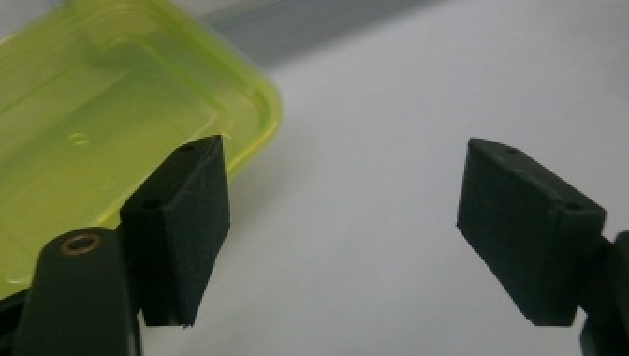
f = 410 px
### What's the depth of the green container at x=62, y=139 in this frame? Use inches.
8.1 inches

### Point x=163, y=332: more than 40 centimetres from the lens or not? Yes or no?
no

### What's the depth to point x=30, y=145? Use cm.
20.2 centimetres

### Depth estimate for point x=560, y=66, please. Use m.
0.304 metres

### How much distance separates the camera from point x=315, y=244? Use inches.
8.4 inches

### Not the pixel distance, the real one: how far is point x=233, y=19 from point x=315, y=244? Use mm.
148 millimetres

